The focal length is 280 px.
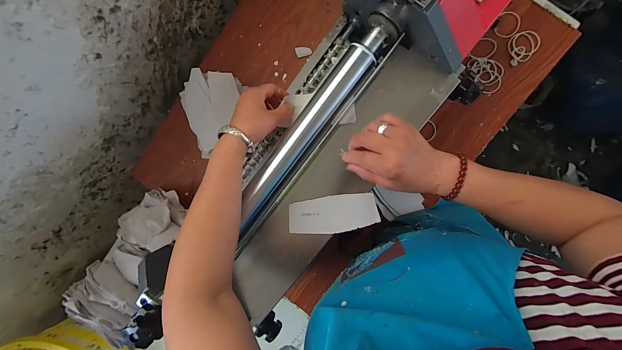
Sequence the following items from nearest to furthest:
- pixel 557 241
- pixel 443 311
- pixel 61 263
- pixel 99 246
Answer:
pixel 443 311, pixel 557 241, pixel 61 263, pixel 99 246

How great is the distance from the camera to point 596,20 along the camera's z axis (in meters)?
0.89

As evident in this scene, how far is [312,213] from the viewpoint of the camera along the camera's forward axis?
1.425 feet

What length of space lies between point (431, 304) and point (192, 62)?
799 millimetres

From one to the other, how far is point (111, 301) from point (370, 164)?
633mm

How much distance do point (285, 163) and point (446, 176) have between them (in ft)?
0.72

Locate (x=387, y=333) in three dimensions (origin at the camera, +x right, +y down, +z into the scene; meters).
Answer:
(0.065, 0.134, 0.233)

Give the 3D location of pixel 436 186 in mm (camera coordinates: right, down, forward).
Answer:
(160, 15, 353)

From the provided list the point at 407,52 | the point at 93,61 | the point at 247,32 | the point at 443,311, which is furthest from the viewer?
the point at 247,32

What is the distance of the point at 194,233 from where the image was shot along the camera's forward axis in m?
0.33

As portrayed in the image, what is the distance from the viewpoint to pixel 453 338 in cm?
21.4

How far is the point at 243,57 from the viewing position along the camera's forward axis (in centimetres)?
61.8

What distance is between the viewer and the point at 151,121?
775 millimetres

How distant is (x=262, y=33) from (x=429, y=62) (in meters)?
0.38

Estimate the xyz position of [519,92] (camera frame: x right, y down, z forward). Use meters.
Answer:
(0.416, -0.164, 0.551)

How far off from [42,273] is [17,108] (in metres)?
0.55

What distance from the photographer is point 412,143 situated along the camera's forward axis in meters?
0.35

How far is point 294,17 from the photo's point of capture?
1.957 ft

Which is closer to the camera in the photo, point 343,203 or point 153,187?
point 343,203

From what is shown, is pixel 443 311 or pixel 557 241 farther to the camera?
pixel 557 241

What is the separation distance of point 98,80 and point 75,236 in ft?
1.66

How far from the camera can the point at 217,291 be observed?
325 millimetres

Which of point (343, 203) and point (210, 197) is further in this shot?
point (343, 203)
